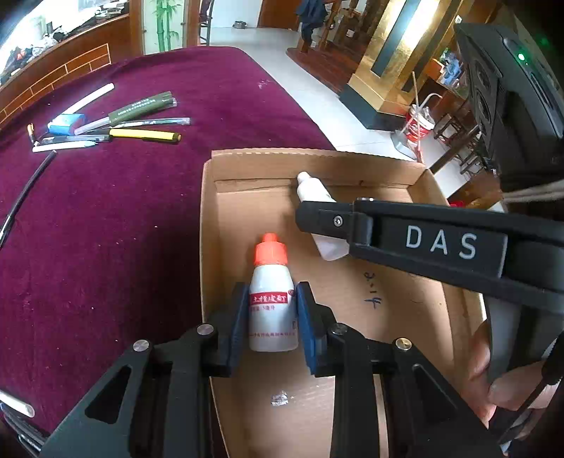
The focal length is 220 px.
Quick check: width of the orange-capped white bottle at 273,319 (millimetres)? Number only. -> 23
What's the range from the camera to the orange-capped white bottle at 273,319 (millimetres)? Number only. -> 98
